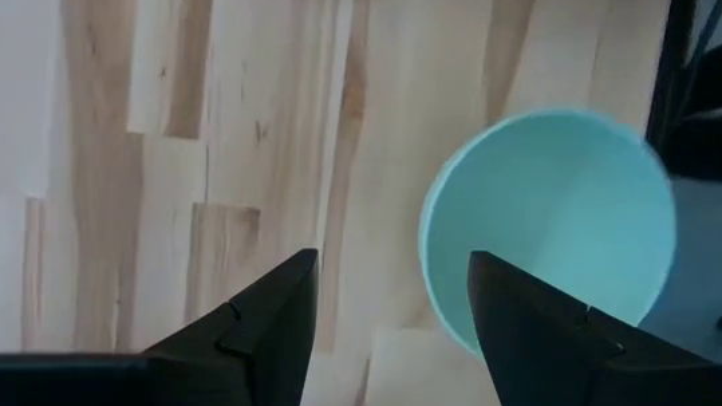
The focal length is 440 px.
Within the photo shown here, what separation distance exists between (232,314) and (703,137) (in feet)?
1.310

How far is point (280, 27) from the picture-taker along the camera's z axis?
279 millimetres

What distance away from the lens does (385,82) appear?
293 millimetres

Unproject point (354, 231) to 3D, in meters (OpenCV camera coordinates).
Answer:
(-0.005, 0.020, 0.305)

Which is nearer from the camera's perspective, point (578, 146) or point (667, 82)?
point (578, 146)

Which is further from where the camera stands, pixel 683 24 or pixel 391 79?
pixel 683 24

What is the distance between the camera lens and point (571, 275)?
28.2 cm

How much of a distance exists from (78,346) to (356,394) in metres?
0.194

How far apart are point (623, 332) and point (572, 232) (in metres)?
0.246

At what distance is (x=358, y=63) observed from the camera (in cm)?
28.9

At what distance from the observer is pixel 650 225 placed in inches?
10.12

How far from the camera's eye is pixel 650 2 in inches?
12.31

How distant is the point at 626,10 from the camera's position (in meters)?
0.311

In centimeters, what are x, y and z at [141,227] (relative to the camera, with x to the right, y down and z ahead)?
(-14.4, 1.6, 28.4)

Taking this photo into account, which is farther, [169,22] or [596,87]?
[596,87]

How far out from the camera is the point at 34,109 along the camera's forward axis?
26.5 cm

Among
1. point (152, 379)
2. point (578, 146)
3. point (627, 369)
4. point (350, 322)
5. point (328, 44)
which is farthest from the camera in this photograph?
point (350, 322)

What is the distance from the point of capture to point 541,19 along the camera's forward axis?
303 mm

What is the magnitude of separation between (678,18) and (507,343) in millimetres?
353

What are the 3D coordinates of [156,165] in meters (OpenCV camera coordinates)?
(-0.133, -0.024, 0.280)

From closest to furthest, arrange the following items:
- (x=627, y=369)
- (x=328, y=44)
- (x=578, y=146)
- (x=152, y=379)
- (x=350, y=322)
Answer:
1. (x=152, y=379)
2. (x=627, y=369)
3. (x=578, y=146)
4. (x=328, y=44)
5. (x=350, y=322)

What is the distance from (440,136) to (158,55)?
7.55 inches

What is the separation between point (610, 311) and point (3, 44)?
0.401 m
